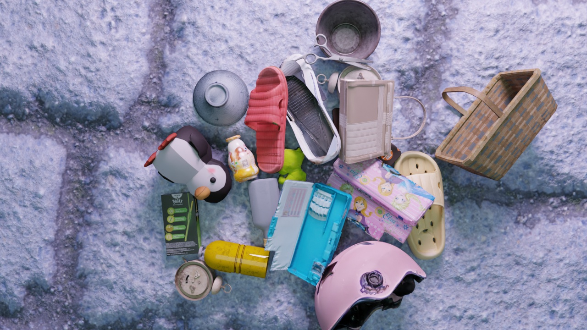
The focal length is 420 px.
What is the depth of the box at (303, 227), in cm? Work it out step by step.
Endpoints: (322, 183), (292, 274)
Physical size ≈ 22.0 cm
Size in the image = √((322 - 292)² + (274 - 183)²) = 96 px
Distance from the camera = focal length × physical size / size in the image = 420 × 22.0 / 96 = 96.2 cm
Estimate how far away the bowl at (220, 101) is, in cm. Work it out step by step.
Endpoints: (220, 69), (220, 126)
Physical size ≈ 13.4 cm
Size in the image = 126 - 69 = 57 px
Distance from the camera = focal length × physical size / size in the image = 420 × 13.4 / 57 = 98.7 cm
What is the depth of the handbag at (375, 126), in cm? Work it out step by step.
Endpoints: (338, 122), (425, 122)
Physical size ≈ 19.2 cm
Size in the image = 425 - 338 = 87 px
Distance from the camera = focal length × physical size / size in the image = 420 × 19.2 / 87 = 92.7 cm
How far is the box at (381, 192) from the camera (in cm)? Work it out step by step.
Endpoints: (336, 160), (418, 220)
Physical size ≈ 22.8 cm
Size in the image = √((418 - 336)² + (220 - 160)²) = 102 px
Distance from the camera = focal length × physical size / size in the image = 420 × 22.8 / 102 = 93.9 cm
